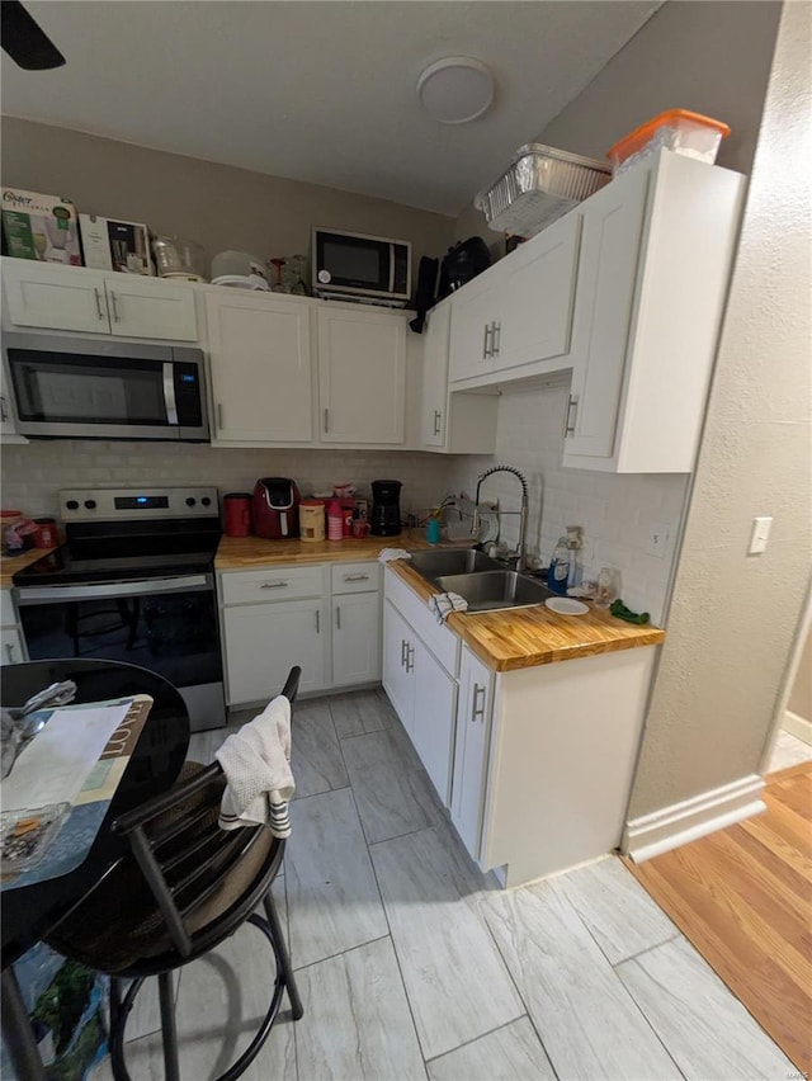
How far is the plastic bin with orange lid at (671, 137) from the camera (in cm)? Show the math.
Endpoints: (613, 145), (730, 133)
Real size ≈ 29.9 cm
Size in pixels = √((730 − 613)² + (145 − 133)²) = 118 px
Focal length ≈ 420 px
Distance = focal length × real size / size in pixels = 420 × 29.9 / 118 = 106.4 cm
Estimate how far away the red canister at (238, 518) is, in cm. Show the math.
Endpoints: (237, 492), (237, 538)
Real size ≈ 26.3 cm
Size in pixels = 538 − 492 = 46 px
Distance = focal length × real size / size in pixels = 420 × 26.3 / 46 = 240.1 cm
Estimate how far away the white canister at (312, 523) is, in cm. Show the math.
Endpoints: (311, 498), (312, 542)
Real size ≈ 24.6 cm
Size in pixels = √((312 − 311)² + (542 − 498)²) = 44 px
Distance = focal length × real size / size in pixels = 420 × 24.6 / 44 = 234.8 cm
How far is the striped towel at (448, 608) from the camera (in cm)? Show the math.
Endpoints: (433, 613), (464, 599)
Real size ≈ 12.4 cm
Size in pixels = √((464 − 433)² + (613 − 599)²) = 34 px
Distance = focal length × real size / size in pixels = 420 × 12.4 / 34 = 153.2 cm
